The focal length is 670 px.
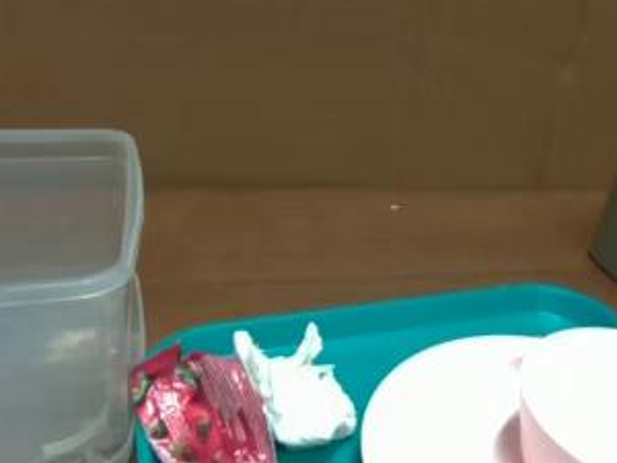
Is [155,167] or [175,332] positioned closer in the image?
[175,332]

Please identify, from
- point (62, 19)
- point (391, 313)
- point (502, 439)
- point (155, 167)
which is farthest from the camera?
point (155, 167)

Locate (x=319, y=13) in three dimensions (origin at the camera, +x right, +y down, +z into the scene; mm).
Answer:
(11, -178, 565)

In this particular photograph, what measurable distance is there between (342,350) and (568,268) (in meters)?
0.22

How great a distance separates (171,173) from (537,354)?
1.297 feet

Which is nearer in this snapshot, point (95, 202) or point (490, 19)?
point (95, 202)

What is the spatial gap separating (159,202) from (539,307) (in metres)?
0.33

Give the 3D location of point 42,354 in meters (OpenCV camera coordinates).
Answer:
(-0.105, 0.050, 0.279)

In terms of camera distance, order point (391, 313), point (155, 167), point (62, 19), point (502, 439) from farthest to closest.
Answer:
point (155, 167), point (62, 19), point (391, 313), point (502, 439)

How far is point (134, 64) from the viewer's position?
57.4 centimetres

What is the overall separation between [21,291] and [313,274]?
0.826 feet

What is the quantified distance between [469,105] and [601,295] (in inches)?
8.72

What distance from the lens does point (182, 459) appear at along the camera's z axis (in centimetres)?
29.4

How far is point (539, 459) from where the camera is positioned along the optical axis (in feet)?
0.93

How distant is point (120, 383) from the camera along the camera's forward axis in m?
0.31

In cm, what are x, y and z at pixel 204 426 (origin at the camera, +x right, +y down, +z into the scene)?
(-4.7, 9.0, 30.9)

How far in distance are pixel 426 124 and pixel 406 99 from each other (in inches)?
1.22

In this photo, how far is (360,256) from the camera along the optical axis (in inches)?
20.44

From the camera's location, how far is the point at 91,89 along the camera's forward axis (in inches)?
22.84

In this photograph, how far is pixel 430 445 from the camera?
31.8cm

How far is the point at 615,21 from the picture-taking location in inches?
23.13

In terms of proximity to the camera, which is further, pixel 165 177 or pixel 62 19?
pixel 165 177

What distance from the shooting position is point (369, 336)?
0.41m
